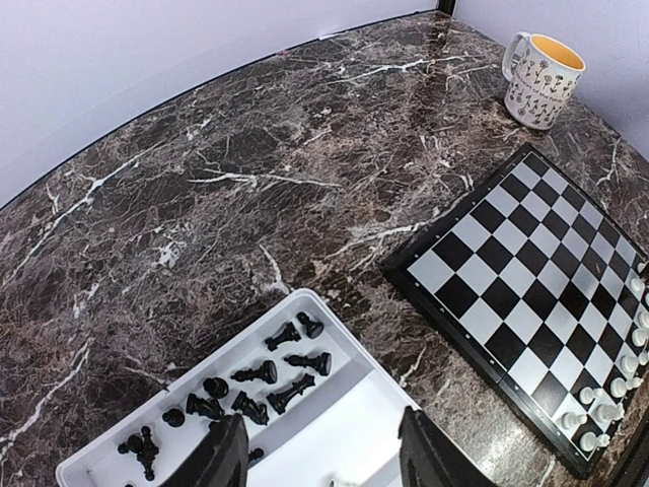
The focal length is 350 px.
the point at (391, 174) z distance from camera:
37.5 centimetres
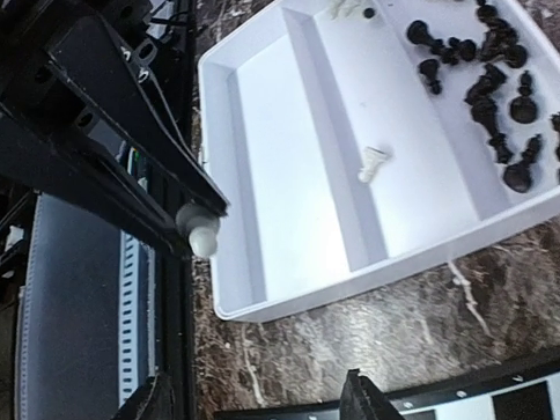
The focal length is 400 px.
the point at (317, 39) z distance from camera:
33.9 centimetres
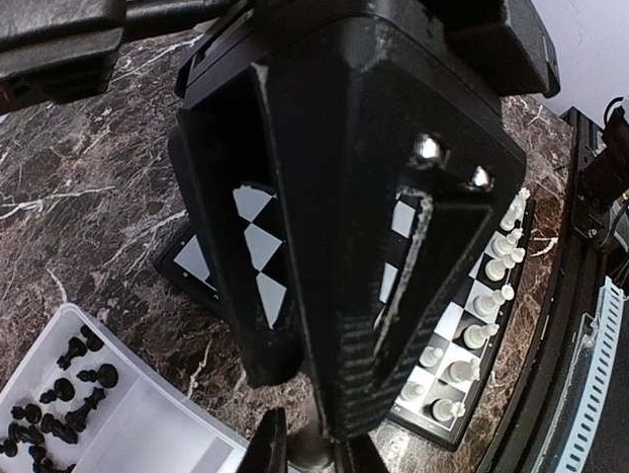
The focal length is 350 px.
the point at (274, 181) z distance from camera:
5.7 centimetres
